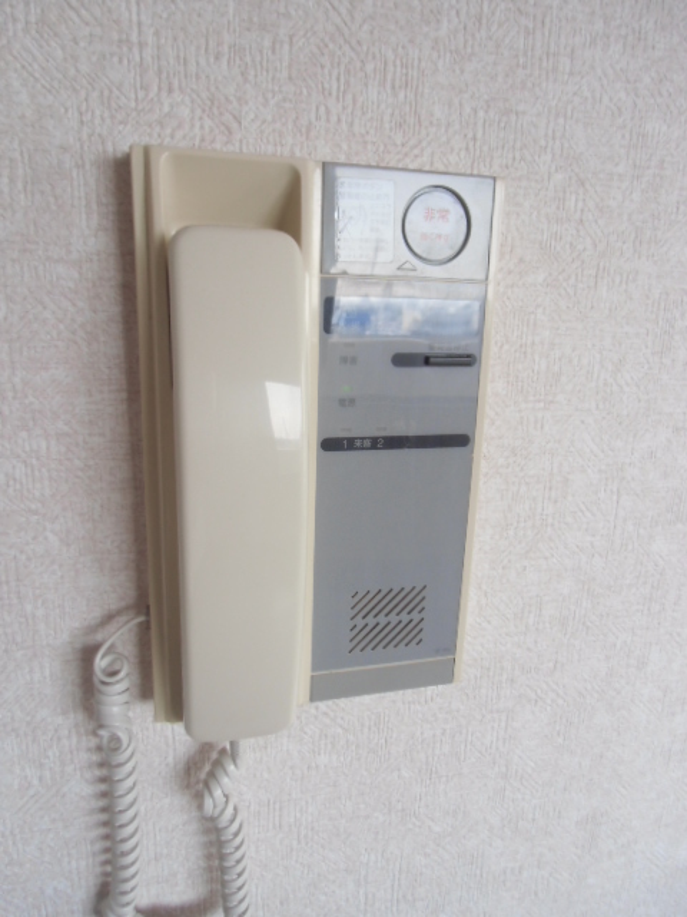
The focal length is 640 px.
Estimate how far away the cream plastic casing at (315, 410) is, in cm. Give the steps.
Edges: (297, 157), (256, 736)
True span ≈ 22.8 cm
Span in pixels = √((297 − 256)² + (736 − 157)²) = 580 px
Depth = focal length × true span ÷ span in pixels = 640 × 22.8 ÷ 580 = 25.2 cm
